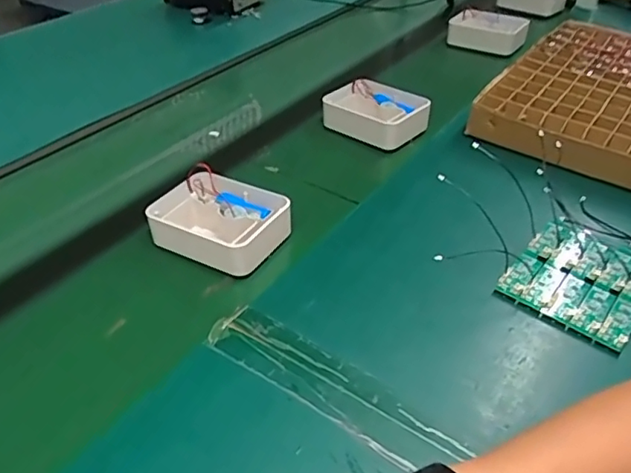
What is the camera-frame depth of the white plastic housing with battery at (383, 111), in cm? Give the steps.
Opposite edges: (323, 97), (425, 130)
Physical size parallel to the image plane ≈ 15.1 cm
Size in pixels = √((425 - 323)² + (130 - 97)²) = 107 px
Focal length ≈ 570 px
Depth = focal length · physical size / size in pixels = 570 · 15.1 / 107 = 80.4 cm
